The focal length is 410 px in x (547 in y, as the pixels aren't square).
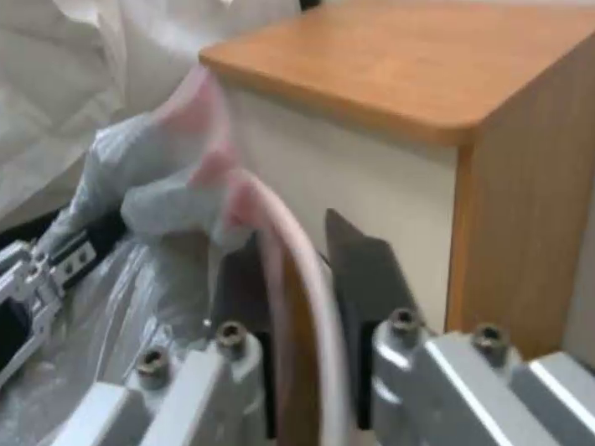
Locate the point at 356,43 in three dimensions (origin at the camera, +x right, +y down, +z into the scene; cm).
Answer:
(7.1, -16.3, 49.1)

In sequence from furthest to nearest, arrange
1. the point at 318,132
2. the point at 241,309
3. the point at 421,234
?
the point at 318,132
the point at 421,234
the point at 241,309

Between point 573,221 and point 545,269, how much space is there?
7.7cm

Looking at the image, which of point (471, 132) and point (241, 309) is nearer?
point (241, 309)

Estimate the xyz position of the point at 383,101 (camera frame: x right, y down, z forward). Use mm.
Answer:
(71, -77, 345)

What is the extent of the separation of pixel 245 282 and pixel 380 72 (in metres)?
0.332

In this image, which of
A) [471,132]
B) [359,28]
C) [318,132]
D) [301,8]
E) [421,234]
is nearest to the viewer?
[471,132]

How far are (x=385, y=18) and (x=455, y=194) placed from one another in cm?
31.0

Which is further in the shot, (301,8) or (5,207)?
(301,8)

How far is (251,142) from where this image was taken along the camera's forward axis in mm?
532

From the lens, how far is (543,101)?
373 mm

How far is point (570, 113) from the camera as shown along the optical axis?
16.94 inches

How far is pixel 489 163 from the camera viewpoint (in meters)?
0.329

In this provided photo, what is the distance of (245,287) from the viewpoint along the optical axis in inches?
4.16

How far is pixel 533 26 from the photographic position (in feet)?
1.514

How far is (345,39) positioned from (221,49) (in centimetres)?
16.9

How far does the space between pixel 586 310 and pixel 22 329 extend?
707 mm

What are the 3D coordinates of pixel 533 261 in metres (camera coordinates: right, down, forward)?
(0.262, 0.031, 0.470)

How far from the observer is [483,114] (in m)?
0.304

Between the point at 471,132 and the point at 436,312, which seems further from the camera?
the point at 436,312

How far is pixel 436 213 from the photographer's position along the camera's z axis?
1.147ft

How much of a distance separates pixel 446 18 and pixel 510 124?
24.4 cm

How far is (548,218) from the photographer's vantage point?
1.531ft
